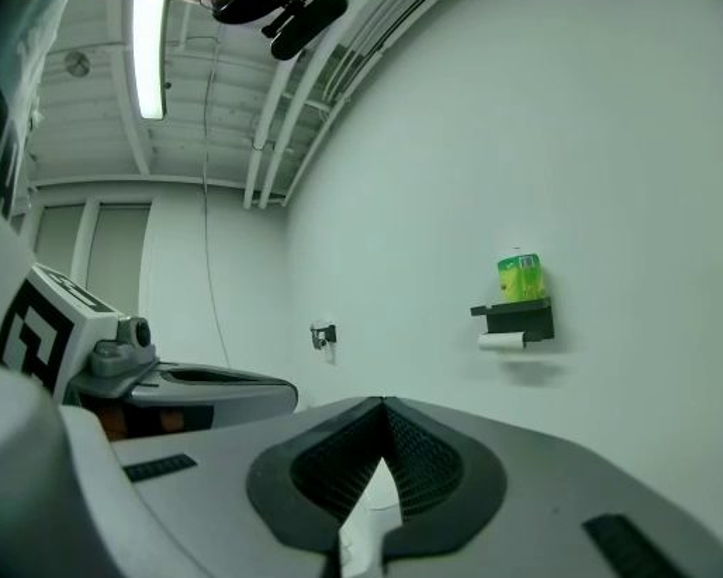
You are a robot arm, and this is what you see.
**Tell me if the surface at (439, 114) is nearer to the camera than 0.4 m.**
Nope.

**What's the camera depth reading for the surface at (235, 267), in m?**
2.11 m.

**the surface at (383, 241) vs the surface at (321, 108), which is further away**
The surface at (321, 108).

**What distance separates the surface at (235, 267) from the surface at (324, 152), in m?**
1.45 m.

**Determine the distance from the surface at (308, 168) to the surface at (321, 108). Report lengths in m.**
0.60 m.

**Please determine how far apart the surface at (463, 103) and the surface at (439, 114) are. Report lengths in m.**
0.10 m.

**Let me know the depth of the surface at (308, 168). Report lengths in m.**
1.83 m.

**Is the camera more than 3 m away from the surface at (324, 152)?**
Nope.

